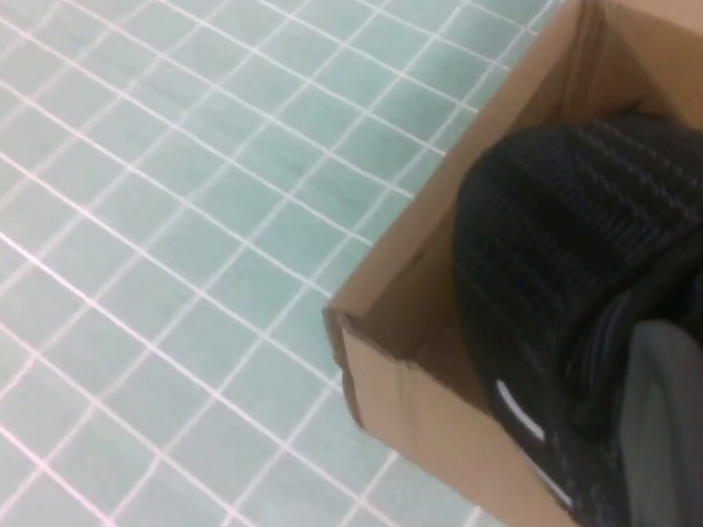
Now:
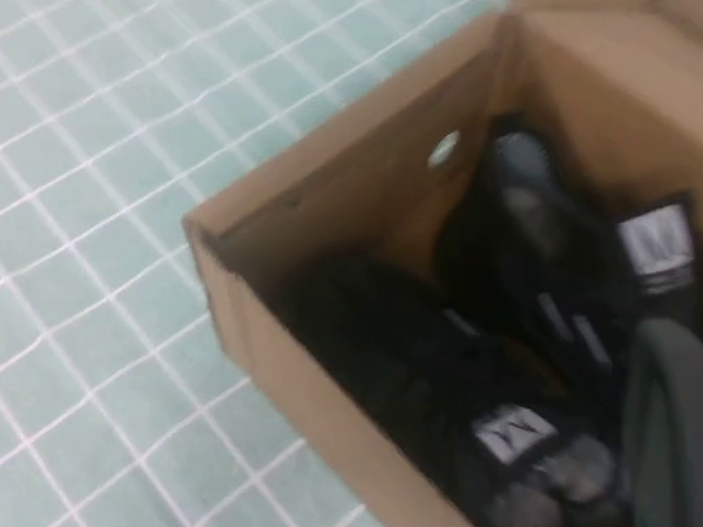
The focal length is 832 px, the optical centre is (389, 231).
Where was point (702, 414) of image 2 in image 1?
on the gripper
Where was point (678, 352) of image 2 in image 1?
on the gripper
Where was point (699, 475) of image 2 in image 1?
on the gripper
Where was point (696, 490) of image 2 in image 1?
on the gripper
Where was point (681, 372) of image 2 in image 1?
on the gripper
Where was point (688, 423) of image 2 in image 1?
on the gripper
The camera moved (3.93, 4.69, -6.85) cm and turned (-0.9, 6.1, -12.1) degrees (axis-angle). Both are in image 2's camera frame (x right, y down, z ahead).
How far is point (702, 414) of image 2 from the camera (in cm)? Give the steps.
In image 1: it moves with the camera, so can't triangulate
Estimated depth ~ 7.7 cm
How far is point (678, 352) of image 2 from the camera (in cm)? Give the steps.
In image 1: it moves with the camera, so can't triangulate
Estimated depth ~ 9.7 cm
